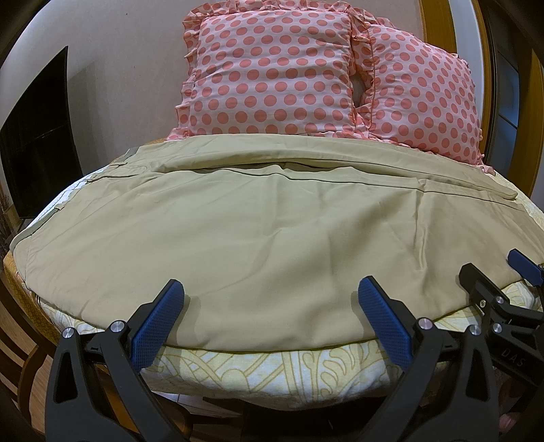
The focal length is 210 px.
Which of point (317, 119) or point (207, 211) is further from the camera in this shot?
point (317, 119)

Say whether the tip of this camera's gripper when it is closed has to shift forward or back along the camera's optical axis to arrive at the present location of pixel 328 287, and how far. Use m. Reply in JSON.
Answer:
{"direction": "back", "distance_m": 0.021}

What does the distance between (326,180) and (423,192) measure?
5.09 inches

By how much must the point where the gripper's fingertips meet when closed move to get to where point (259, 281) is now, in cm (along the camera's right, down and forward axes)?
(-0.7, -0.1, -1.4)

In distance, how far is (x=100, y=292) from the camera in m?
0.097

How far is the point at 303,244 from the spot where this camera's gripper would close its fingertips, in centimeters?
3.0

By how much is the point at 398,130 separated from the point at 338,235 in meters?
0.421

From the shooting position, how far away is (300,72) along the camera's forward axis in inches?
15.12

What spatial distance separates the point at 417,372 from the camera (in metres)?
0.040

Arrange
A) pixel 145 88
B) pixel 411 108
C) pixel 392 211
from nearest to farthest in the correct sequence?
pixel 392 211 < pixel 411 108 < pixel 145 88

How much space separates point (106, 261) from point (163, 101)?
619 millimetres

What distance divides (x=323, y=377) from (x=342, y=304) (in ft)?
0.134

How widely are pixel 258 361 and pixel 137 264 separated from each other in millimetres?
106

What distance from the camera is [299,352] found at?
0.277ft

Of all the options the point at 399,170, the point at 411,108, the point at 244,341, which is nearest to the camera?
the point at 244,341

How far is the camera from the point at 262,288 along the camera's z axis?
4.43 inches

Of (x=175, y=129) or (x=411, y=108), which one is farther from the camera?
(x=175, y=129)

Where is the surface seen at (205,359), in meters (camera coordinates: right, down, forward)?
(-0.031, 0.066, 0.081)

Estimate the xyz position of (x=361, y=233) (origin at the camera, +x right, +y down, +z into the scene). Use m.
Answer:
(0.068, 0.009, 0.146)

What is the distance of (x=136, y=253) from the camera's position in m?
0.135

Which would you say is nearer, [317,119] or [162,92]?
[317,119]

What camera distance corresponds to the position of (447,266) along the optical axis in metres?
0.115

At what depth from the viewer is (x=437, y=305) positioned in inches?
3.44

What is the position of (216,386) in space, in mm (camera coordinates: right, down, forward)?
(-25, 76, 72)

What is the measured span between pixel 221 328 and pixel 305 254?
0.219 ft

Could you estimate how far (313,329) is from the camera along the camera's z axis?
9.3 cm

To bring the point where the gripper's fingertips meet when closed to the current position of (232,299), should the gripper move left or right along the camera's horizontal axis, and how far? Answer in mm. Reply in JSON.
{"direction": "left", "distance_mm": 21}
